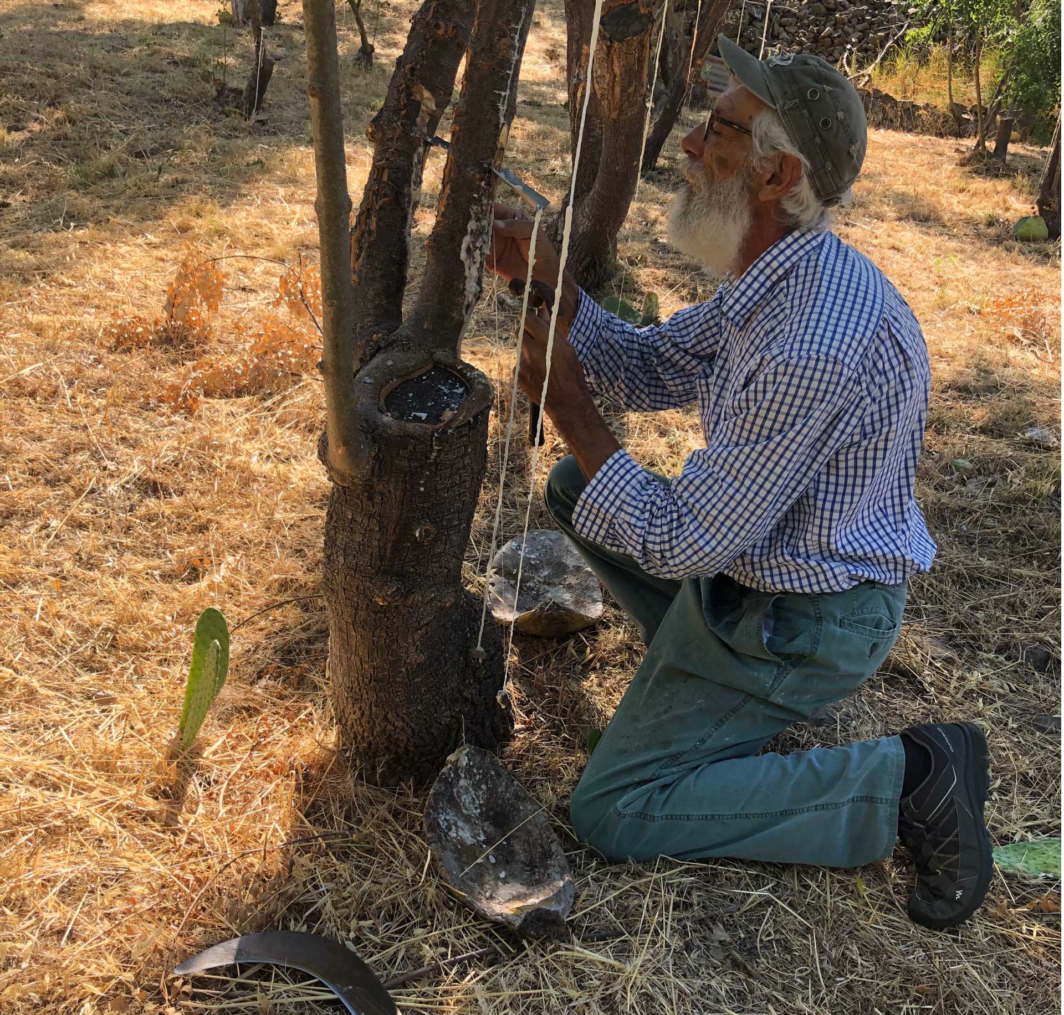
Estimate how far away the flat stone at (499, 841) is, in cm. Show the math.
Opposite edges: (436, 779), (563, 924)
Actual span ~ 38.0 cm
Span in the image = sqrt((563 - 436)**2 + (924 - 779)**2) = 193 px
Focal length ~ 900 px
Depth = focal length * actual span / span in the image = 900 * 38.0 / 193 = 177.2 cm
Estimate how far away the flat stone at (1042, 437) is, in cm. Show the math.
Opposite edges: (1023, 430), (1058, 441)
Actual span ~ 14.8 cm
Span in the image = sqrt((1058 - 1023)**2 + (441 - 430)**2) = 37 px
Depth = focal length * actual span / span in the image = 900 * 14.8 / 37 = 360.0 cm
